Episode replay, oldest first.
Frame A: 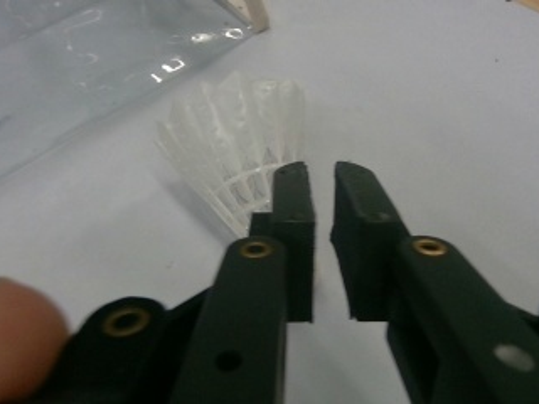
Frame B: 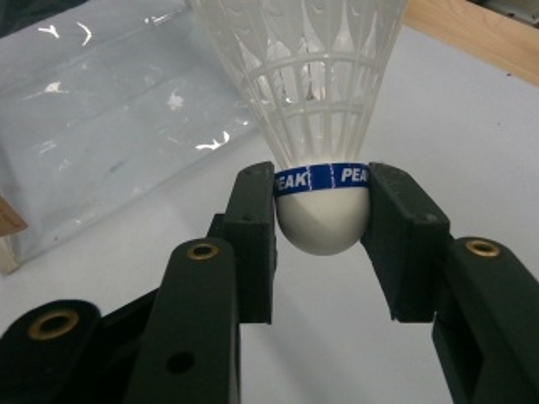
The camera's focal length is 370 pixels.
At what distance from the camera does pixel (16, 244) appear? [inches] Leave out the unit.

9.8

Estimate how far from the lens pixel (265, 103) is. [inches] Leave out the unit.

3.9

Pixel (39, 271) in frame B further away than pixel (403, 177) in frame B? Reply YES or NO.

YES

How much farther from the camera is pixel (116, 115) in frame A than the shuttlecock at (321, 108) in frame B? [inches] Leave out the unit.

4.4

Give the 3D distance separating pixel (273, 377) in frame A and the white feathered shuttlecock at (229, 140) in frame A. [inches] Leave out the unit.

5.4

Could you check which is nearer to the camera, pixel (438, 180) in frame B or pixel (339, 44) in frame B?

pixel (339, 44) in frame B

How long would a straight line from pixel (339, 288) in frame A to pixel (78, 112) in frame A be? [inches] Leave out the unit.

6.8

